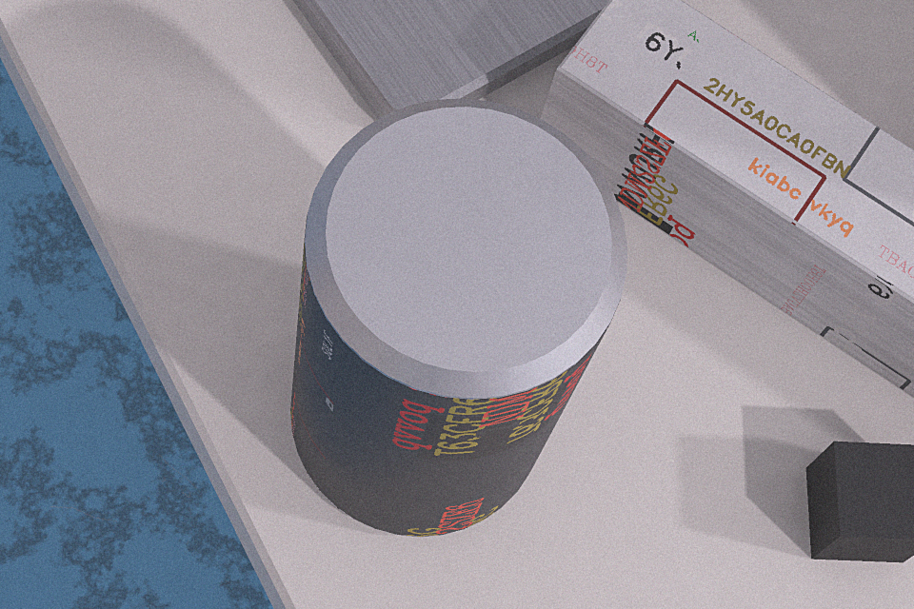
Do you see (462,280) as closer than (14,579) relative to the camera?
Yes

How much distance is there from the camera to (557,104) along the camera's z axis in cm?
48.4

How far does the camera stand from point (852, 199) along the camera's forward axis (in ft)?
1.52

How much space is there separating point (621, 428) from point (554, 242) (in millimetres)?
128

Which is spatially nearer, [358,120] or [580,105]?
[580,105]

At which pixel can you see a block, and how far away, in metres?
[862, 502], 0.457 metres

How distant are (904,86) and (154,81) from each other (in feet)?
0.71

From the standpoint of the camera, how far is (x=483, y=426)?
0.38m

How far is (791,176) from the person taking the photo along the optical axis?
18.32 inches

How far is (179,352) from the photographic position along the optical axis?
478 mm

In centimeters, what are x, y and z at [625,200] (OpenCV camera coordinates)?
(4.7, -2.9, 50.4)

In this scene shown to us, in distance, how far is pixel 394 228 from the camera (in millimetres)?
364

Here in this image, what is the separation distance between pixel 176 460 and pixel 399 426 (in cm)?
76.3

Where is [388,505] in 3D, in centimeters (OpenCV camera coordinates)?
(-1.6, 4.9, 43.9)

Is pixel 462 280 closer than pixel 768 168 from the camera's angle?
Yes

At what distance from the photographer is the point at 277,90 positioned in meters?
0.51

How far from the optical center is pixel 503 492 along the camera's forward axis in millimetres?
446

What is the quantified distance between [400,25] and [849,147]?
5.06 inches
